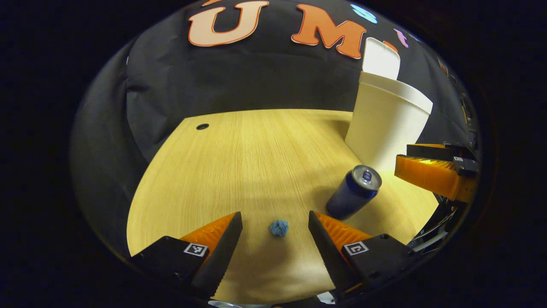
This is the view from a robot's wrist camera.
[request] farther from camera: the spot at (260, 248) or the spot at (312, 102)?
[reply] the spot at (312, 102)
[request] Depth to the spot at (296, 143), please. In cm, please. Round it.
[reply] 43 centimeters
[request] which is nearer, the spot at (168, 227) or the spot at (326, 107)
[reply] the spot at (168, 227)
